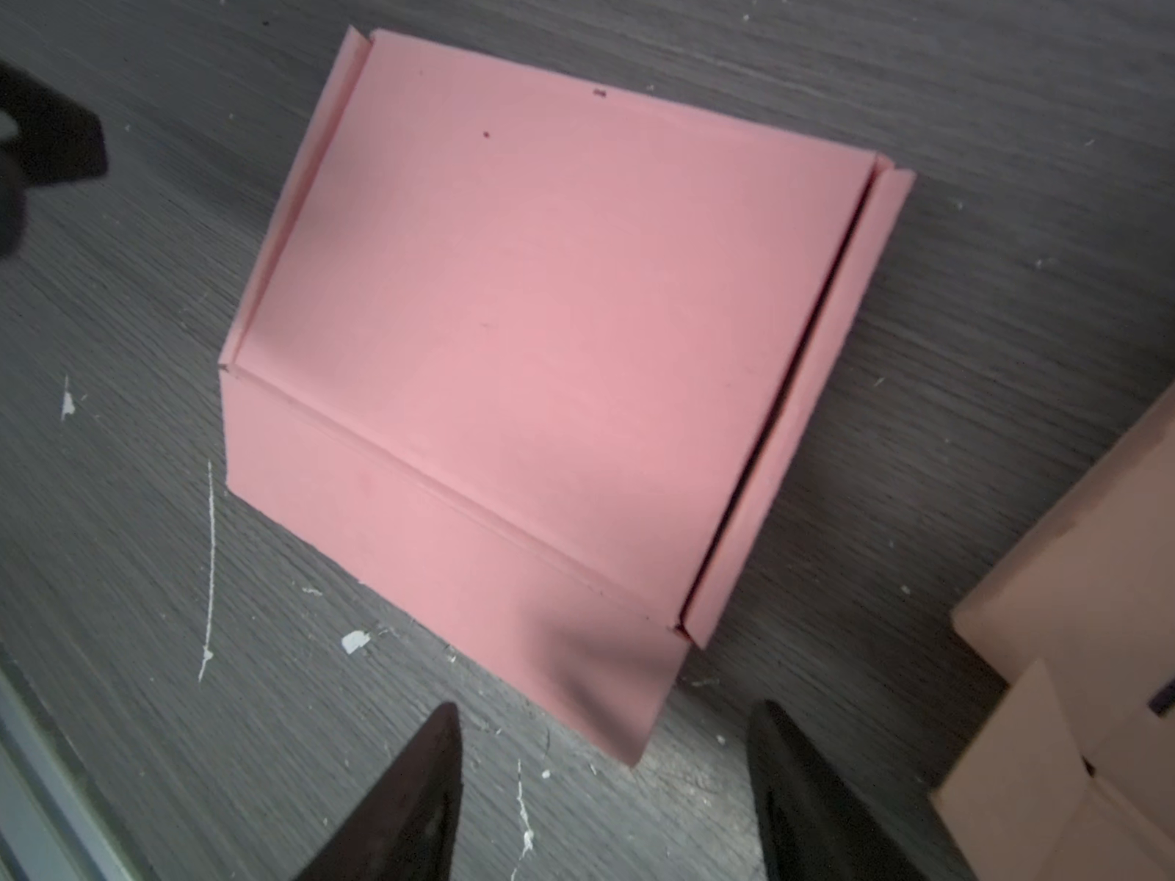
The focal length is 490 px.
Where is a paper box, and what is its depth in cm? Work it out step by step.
Position in the image: (559, 280)
Endpoints: (412, 614), (636, 93)
Apparent size = sqrt((636 - 412)^2 + (614 - 93)^2) = 567 px
Physical size ≈ 13.4 cm
Distance = focal length * physical size / apparent size = 490 * 13.4 / 567 = 11.6 cm
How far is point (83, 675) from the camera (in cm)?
20.8
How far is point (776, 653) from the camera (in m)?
0.133
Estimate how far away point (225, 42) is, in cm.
22.4
